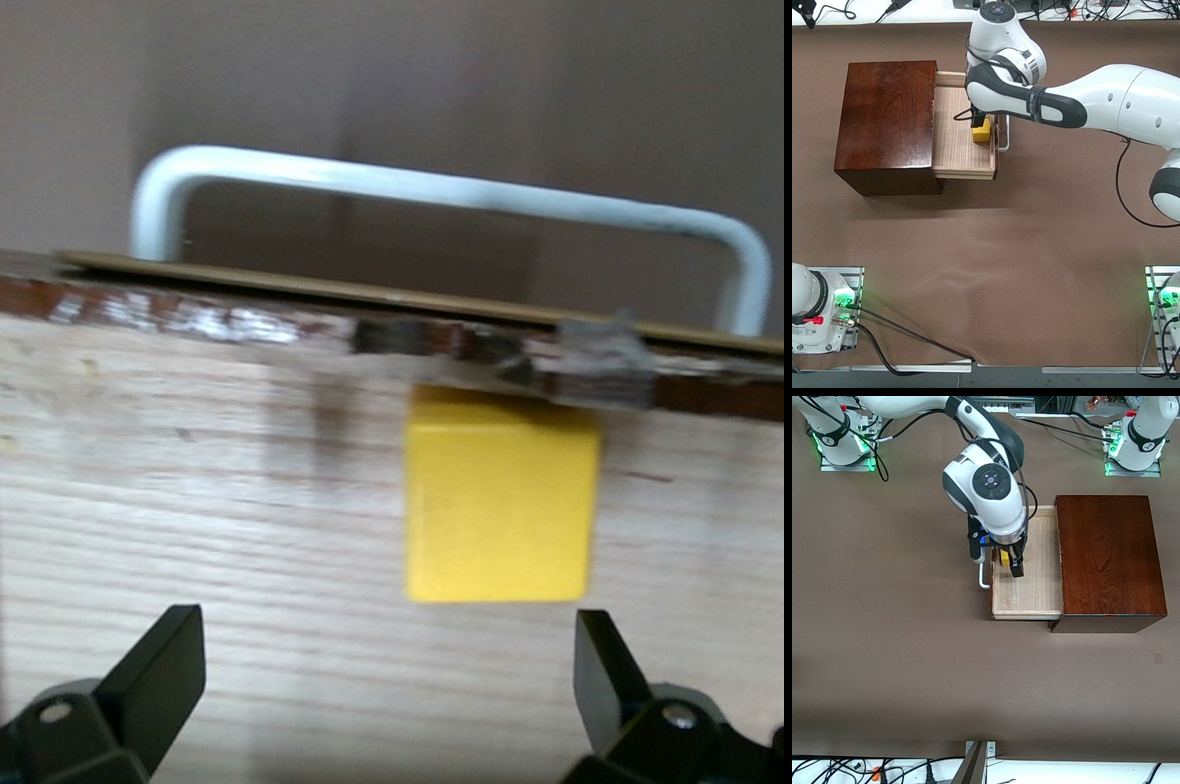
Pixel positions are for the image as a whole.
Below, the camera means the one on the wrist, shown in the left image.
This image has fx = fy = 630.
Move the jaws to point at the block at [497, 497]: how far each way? 2.7 cm to the right, 3.3 cm up
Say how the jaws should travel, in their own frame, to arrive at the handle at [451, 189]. 1.5 cm to the right, 11.1 cm up, 0.7 cm forward
